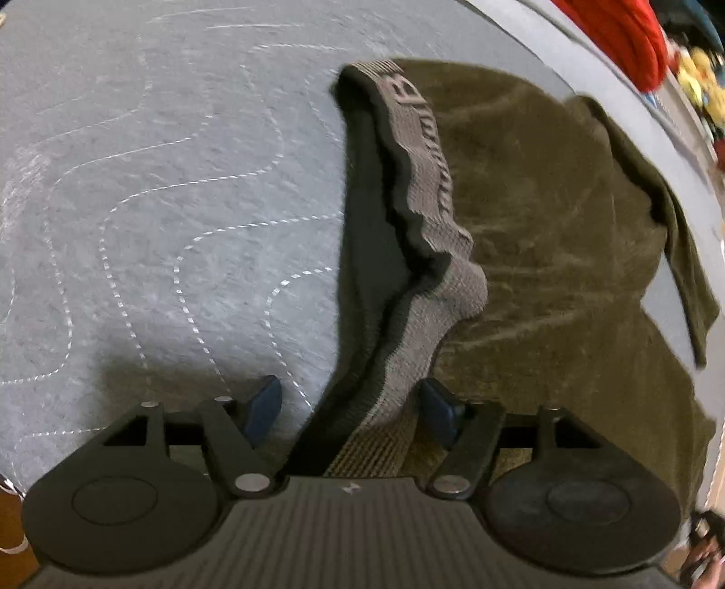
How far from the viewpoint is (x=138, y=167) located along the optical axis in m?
0.154

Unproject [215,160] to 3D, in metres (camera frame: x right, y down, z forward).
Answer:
(-0.080, -0.086, 0.170)

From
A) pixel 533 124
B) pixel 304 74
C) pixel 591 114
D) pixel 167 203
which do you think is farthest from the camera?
pixel 591 114

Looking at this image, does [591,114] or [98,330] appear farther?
[591,114]

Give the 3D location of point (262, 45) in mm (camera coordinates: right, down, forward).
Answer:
(-70, -201, 192)

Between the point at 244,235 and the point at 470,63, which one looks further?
the point at 470,63

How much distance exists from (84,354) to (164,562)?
5.74 inches

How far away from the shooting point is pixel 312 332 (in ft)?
0.574

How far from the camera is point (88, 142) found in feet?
0.469

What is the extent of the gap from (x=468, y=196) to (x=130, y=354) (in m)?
0.225

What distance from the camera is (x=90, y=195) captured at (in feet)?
0.467

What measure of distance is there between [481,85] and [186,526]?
31.7 cm

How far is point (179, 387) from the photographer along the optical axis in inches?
5.84

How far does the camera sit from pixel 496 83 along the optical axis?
0.747 feet

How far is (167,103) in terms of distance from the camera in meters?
0.164

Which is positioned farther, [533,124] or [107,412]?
[533,124]

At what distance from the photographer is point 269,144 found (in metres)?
0.183

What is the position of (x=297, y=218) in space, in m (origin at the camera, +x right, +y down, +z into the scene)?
(-0.032, -0.051, 0.182)

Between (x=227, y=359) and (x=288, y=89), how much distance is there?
7.04 inches

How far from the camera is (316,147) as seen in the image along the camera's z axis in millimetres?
192

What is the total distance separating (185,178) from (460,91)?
21.2 centimetres

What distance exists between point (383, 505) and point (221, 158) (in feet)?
0.617

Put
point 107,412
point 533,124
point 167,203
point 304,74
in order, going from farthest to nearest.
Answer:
point 533,124
point 304,74
point 167,203
point 107,412
